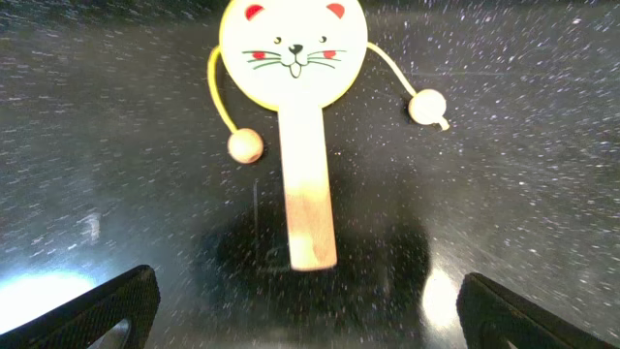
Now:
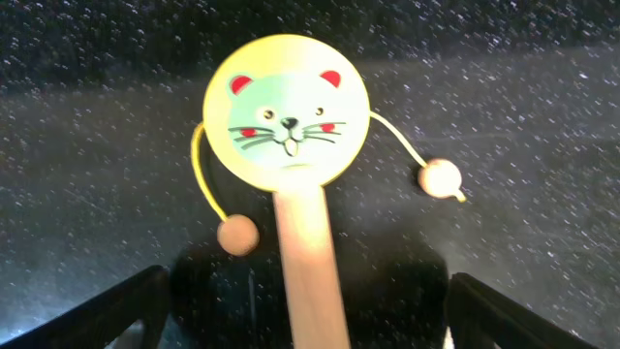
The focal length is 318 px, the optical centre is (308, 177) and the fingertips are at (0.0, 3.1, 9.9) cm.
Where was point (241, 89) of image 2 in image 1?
[254, 16]
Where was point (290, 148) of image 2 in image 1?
[294, 71]
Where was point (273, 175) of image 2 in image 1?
[278, 93]
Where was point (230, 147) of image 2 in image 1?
[242, 68]
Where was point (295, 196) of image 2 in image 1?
[297, 112]
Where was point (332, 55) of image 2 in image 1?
out of view
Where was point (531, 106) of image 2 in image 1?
[522, 48]
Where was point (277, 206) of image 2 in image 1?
[280, 122]
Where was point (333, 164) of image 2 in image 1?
[332, 87]
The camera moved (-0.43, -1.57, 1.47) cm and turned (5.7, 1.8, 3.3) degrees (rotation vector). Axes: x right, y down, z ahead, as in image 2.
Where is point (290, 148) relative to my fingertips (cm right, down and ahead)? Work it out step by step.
Match in image 1: (294, 71)
Lens distortion: small
With the camera's turn undone = (294, 71) rotated by (-5.7, -1.8, -3.3) degrees = (279, 106)
Parallax in y = 106 - 148 = -42 px
Pixels from centre = 106 - 177 = -71 px
Depth = (focal length * move down - pixels from centre * move ahead) / parallax = (318 * (-1.57) - (-71) * 1.47) / (-42) = (-499.26 - (-104.37)) / (-42) = -394.89 / (-42) = 9.4 cm
Right of the camera = (x - centre x) * depth / focal length = (290 - 308) * 9.4 / 318 = -0.5 cm
Down from the camera = (y - centre y) * depth / focal length = (148 - 177) * 9.4 / 318 = -0.9 cm
Offset = (right, down, depth) - fingertips = (-0.5, -0.9, 9.4) - (0.0, 3.1, 9.9) = (-0.5, -4.0, -0.5) cm
Is that point where the fingertips would close? no
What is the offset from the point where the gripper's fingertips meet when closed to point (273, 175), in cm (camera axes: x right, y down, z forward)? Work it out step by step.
Match in image 1: (278, 93)
Lens distortion: small
With the camera's turn undone = (278, 93) rotated by (-5.7, -1.8, -3.3) degrees = (265, 128)
Parallax in y = 128 - 175 = -47 px
Pixels from centre = 128 - 177 = -49 px
Depth = (focal length * move down - pixels from centre * move ahead) / parallax = (318 * (-1.57) - (-49) * 1.47) / (-47) = (-499.26 - (-72.03)) / (-47) = -427.23 / (-47) = 9.1 cm
Right of the camera = (x - centre x) * depth / focal length = (273 - 308) * 9.1 / 318 = -1.0 cm
Down from the camera = (y - centre y) * depth / focal length = (175 - 177) * 9.1 / 318 = -0.1 cm
Offset = (right, down, depth) - fingertips = (-1.0, -0.1, 9.1) - (0.0, 3.1, 9.9) = (-1.0, -3.2, -0.8) cm
Is that point where the fingertips would close? no
